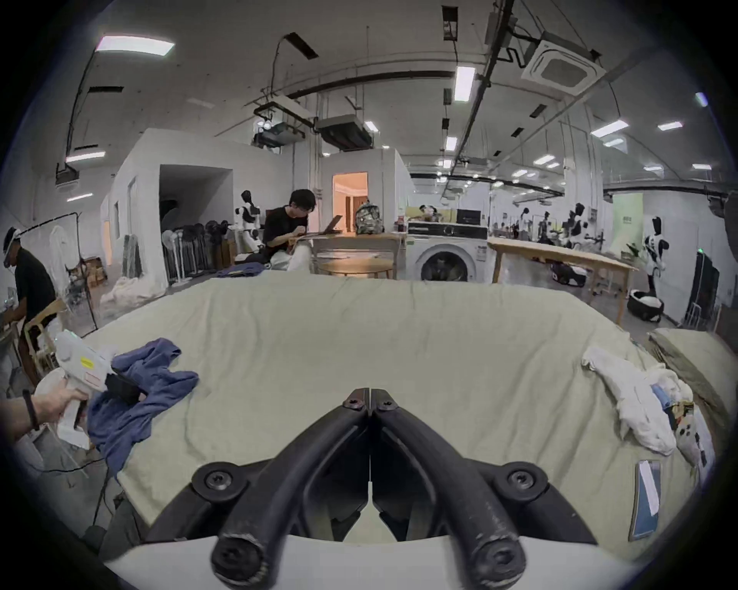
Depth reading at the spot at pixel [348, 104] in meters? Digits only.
5.67

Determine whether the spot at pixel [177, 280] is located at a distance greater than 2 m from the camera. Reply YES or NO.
YES.

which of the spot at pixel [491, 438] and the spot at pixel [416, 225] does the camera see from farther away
spot at pixel [416, 225]

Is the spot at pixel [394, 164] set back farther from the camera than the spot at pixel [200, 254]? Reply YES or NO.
YES.

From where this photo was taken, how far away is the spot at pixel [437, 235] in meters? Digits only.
1.45

